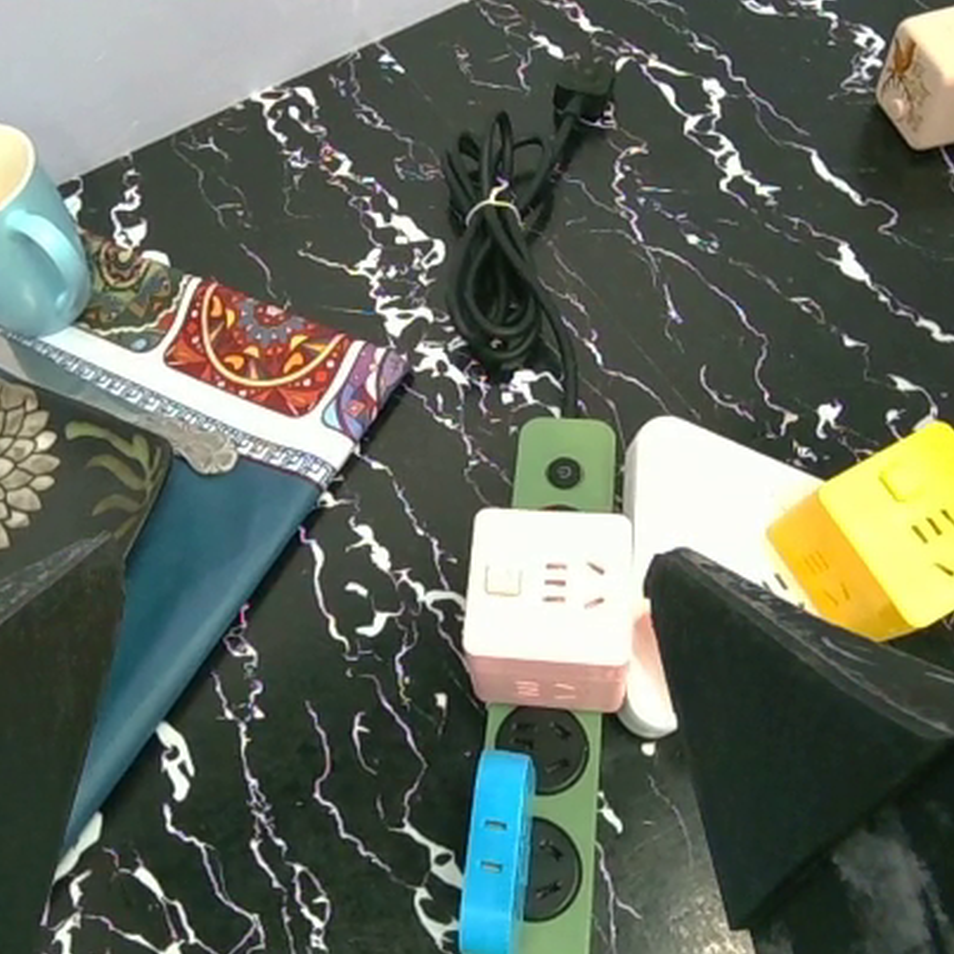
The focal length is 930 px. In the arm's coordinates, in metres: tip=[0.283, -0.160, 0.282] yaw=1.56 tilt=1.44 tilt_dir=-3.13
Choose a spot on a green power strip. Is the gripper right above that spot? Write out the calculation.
Green power strip: at (566, 455)
Going straight down, the gripper lands at: (476, 806)
Gap right in the picture ≈ 0.044 m
Gap up in the picture ≈ 0.166 m
Picture right, in the arm's axes = (cos(yaw), sin(yaw)) = (cos(1.56), sin(1.56)) = (0.011, 1.000)
Picture up, in the arm's axes = (-sin(yaw), cos(yaw)) = (-1.000, 0.011)
Move = gap right * picture right + gap up * picture up = 0.044 * (0.011, 1.000) + 0.166 * (-1.000, 0.011) = (-0.166, 0.046) m
Goal = tip + move = (0.283, -0.160) + (-0.166, 0.046) = (0.117, -0.114) m
Distance to move = sqrt((-0.166)^2 + 0.046^2) = 0.172 m
Lined up (within 0.02 m)? 0.172 >= 0.02, so no
